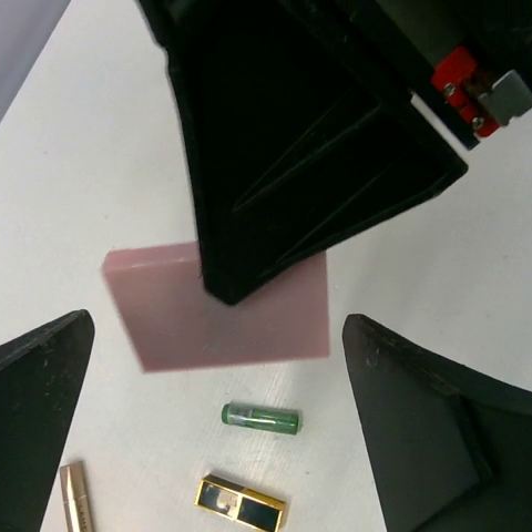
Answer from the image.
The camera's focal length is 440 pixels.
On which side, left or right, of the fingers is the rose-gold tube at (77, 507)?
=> left
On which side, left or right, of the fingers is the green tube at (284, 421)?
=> right
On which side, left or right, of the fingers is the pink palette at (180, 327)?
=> left
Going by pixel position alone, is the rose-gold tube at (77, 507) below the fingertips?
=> yes
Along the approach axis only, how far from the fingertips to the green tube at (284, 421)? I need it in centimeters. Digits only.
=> 5.7
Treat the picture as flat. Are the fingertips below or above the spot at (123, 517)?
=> above
